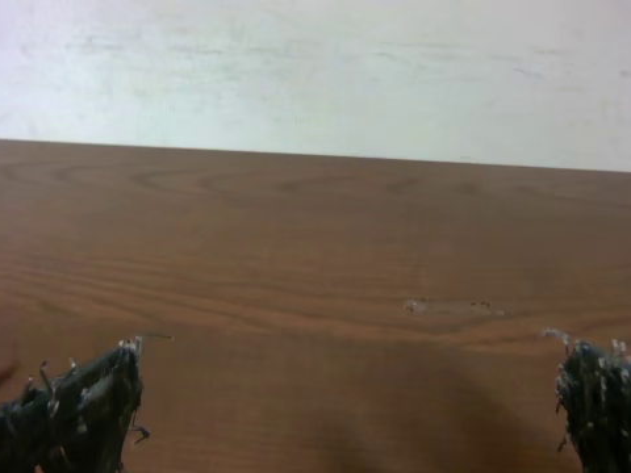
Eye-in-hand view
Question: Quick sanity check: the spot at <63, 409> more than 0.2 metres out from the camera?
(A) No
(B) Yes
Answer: (A) No

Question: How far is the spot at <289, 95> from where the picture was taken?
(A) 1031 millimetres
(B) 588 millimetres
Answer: (B) 588 millimetres

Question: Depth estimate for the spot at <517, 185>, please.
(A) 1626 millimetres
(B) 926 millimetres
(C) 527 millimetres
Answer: (C) 527 millimetres

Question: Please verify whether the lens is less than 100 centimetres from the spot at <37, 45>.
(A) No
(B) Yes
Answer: (B) Yes

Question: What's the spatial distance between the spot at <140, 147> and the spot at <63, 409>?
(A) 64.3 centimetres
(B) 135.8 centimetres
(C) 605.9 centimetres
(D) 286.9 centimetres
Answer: (A) 64.3 centimetres

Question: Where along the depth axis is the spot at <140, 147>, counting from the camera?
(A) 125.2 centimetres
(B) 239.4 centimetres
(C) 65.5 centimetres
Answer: (C) 65.5 centimetres

